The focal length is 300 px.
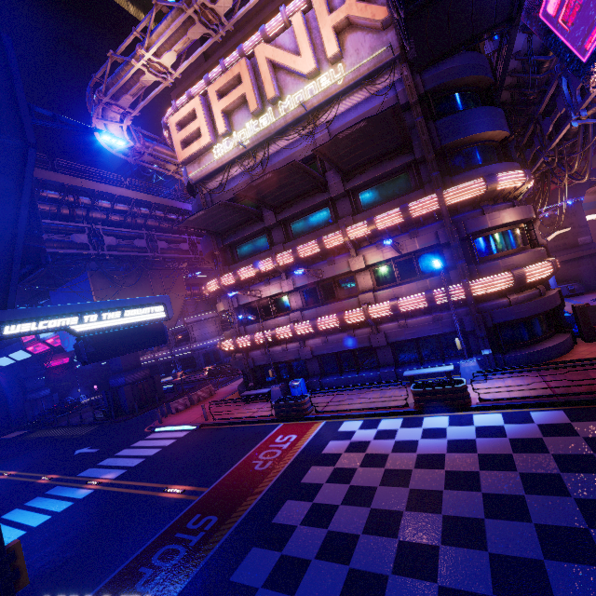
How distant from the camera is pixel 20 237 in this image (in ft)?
24.0

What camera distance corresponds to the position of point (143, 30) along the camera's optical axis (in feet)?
227

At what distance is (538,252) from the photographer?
1510cm

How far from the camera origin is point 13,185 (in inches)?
267

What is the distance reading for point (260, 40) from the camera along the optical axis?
18734 millimetres

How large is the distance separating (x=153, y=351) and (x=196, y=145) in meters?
45.3

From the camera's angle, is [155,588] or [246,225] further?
[246,225]

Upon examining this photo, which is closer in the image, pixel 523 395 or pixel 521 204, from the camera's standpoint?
pixel 523 395

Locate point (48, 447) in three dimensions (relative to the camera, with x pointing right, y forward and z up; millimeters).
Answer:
(-20911, 25016, -12547)

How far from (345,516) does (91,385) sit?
6014 cm

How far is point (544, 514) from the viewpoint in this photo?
6.56 metres

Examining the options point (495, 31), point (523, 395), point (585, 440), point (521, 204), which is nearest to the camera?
point (585, 440)

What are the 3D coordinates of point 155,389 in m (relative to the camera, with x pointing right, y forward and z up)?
(-15.14, 31.77, -9.78)

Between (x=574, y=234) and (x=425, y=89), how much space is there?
83.6ft

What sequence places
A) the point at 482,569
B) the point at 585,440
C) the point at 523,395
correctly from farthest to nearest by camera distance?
the point at 523,395, the point at 585,440, the point at 482,569

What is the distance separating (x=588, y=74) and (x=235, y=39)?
2181 centimetres

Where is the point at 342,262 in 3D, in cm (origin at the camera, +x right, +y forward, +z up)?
(272, 1830, 220)

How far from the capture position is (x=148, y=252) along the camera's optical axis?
27.7m

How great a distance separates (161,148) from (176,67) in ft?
23.7

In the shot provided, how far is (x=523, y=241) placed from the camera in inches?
635

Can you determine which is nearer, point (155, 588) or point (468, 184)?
point (155, 588)

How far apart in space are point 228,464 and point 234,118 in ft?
66.8

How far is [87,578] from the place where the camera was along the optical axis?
8352 mm
